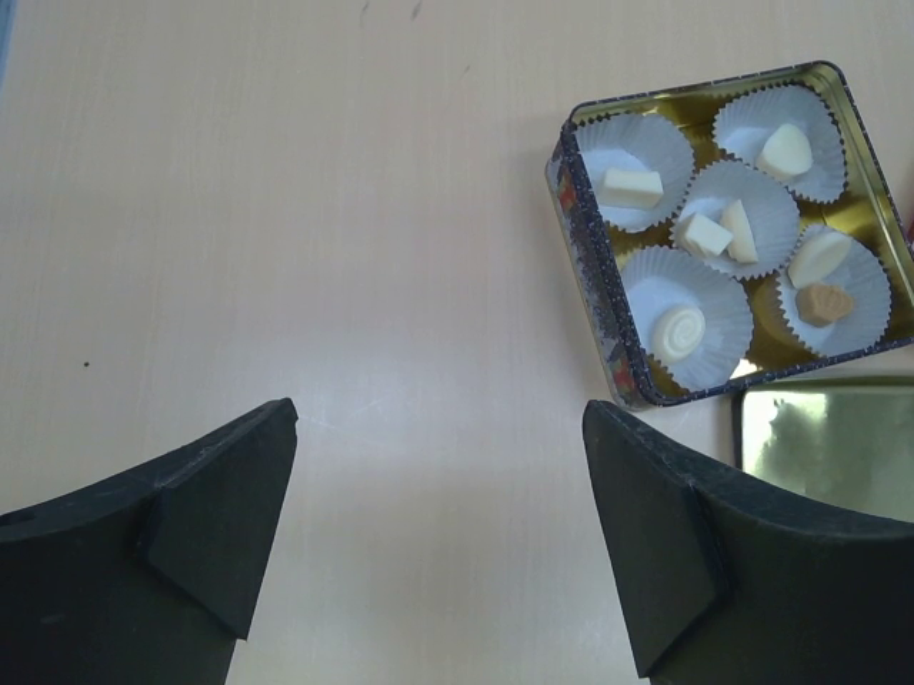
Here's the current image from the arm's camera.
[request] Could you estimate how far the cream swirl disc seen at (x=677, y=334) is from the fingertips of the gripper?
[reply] Around 215mm.
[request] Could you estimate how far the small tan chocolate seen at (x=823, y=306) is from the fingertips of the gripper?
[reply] Around 287mm.
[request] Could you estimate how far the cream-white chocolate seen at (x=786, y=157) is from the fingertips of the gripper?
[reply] Around 310mm.
